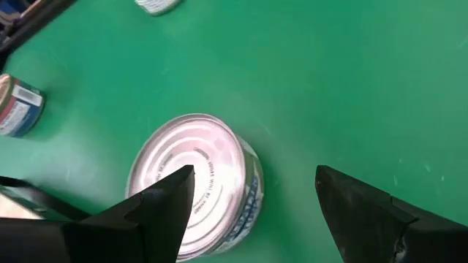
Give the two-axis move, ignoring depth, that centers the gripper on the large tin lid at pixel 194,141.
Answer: 36 millimetres to the left, 1 millimetre up.
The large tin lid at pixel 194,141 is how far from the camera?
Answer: 144 millimetres.
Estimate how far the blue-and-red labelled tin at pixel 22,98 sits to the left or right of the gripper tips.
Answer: 300 millimetres to the left.
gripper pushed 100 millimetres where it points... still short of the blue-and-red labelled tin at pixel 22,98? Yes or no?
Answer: Yes.
